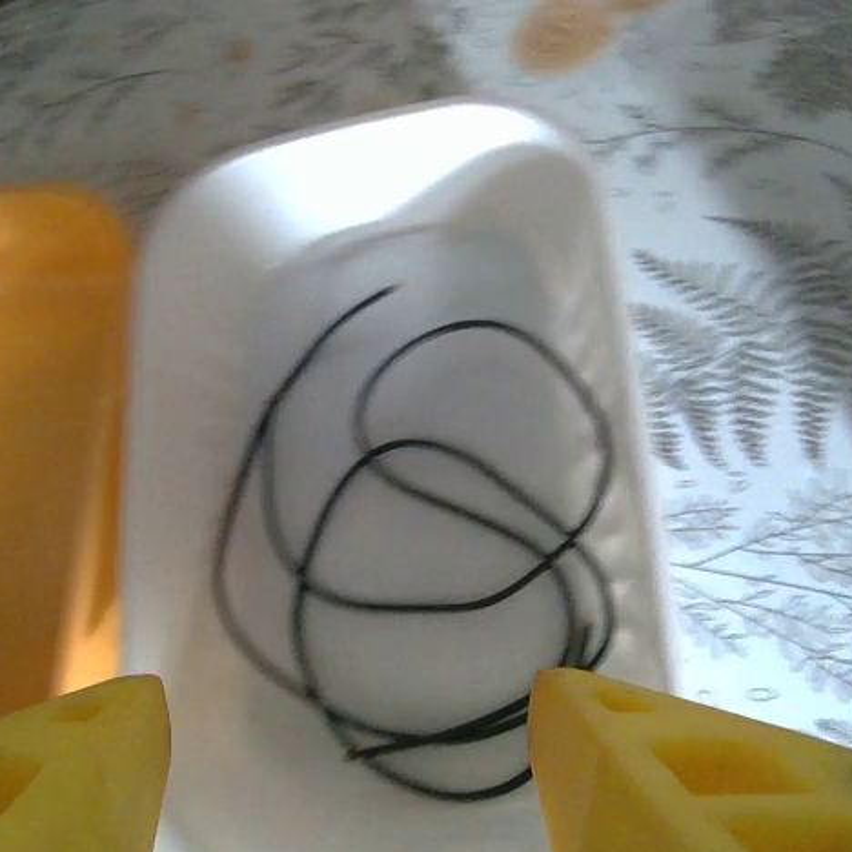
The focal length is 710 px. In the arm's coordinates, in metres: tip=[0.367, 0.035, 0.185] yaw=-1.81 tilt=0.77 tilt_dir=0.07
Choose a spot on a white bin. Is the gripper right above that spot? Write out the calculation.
White bin: pixel (172, 365)
Where the gripper would land: (483, 668)
Error right in the picture: about -0.096 m
Error up in the picture: about 0.105 m
Picture right, in the arm's axes = (cos(yaw), sin(yaw)) = (cos(-1.81), sin(-1.81)) = (-0.237, -0.972)
Picture up, in the arm's axes = (-sin(yaw), cos(yaw)) = (0.972, -0.237)
Move = error right * picture right + error up * picture up = -0.096 * (-0.237, -0.972) + 0.105 * (0.972, -0.237) = (0.125, 0.068) m
Goal = tip + move = (0.367, 0.035) + (0.125, 0.068) = (0.492, 0.103) m
Distance to move = sqrt(0.125^2 + 0.068^2) = 0.142 m
Lined up (within 0.02 m)? 0.142 >= 0.02, so no
